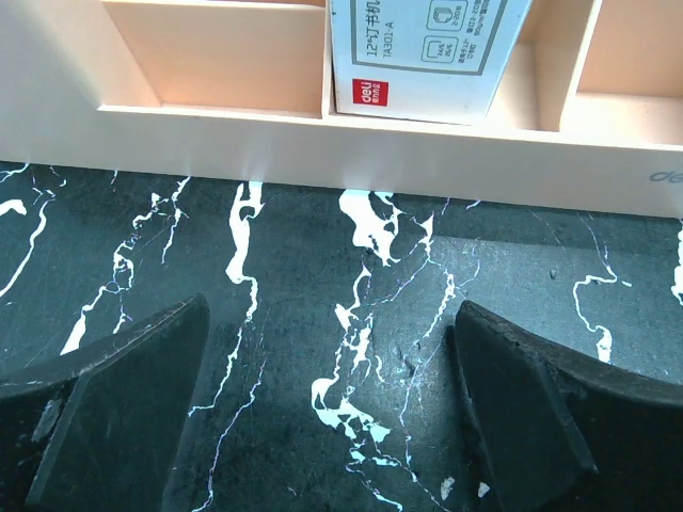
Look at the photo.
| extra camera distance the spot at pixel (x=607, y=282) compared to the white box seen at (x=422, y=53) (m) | 0.030 |
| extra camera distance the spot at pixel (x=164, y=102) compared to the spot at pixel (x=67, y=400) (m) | 0.111 |
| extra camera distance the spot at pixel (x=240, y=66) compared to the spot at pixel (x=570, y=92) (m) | 0.024 |
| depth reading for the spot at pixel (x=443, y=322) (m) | 0.156 |
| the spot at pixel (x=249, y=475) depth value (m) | 0.139 |
